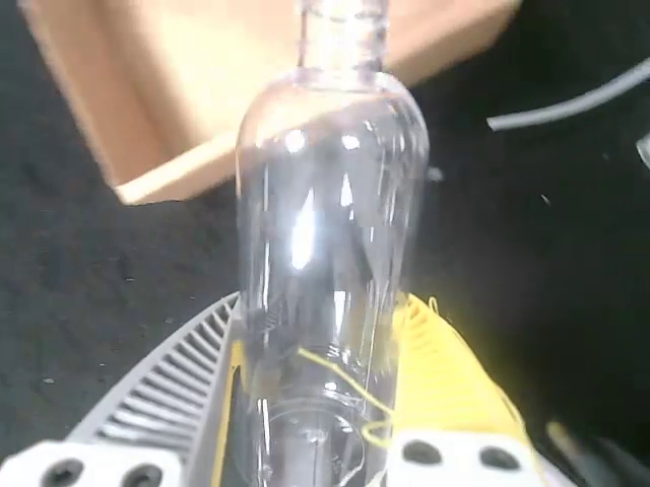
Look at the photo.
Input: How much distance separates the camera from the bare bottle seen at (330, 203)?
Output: 3.9 in
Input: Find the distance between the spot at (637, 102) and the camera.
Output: 7.5 in
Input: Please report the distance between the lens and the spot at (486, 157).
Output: 8.1 in
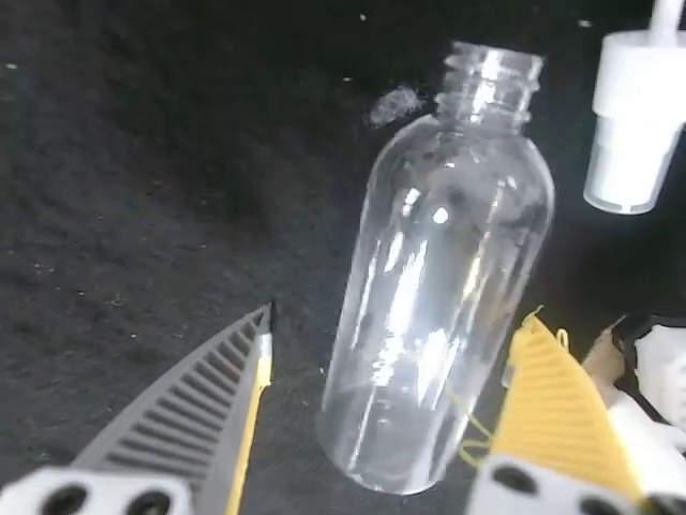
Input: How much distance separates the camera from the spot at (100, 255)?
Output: 5.8 in
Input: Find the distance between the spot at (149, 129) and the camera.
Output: 5.2 in
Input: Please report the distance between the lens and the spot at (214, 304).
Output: 6.2 in
